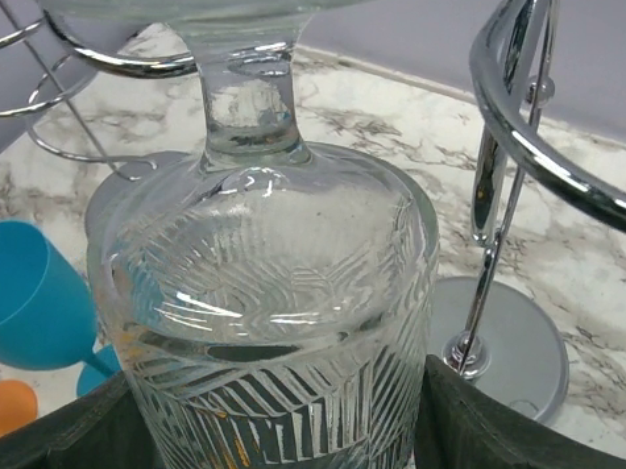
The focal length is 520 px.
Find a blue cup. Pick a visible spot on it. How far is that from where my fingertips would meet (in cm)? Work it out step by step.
Where the fingertips would meet: at (296, 368), depth ~ 14.9 cm
Blue cup: at (3, 293), depth ~ 35.4 cm
Forward = object depth - fingertip depth = 35.4 - 14.9 = 20.5 cm
Right of the fingertips ~ -21.1 cm
Down from the fingertips ~ -2.4 cm
Total distance = sqrt(forward**2 + right**2 + down**2) = sqrt(20.5**2 + (-21.1)**2 + (-2.4)**2) = 29.5 cm
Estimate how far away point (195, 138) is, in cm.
59.0
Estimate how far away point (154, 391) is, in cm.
9.1
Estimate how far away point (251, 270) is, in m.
0.080
